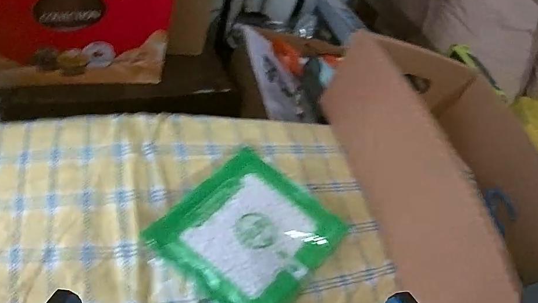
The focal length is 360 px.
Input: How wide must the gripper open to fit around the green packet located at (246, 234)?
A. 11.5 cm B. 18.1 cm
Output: A
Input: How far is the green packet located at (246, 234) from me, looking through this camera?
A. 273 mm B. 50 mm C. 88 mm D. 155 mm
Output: A
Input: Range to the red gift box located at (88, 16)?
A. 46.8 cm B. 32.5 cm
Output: A
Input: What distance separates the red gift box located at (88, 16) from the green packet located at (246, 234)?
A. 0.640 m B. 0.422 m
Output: B
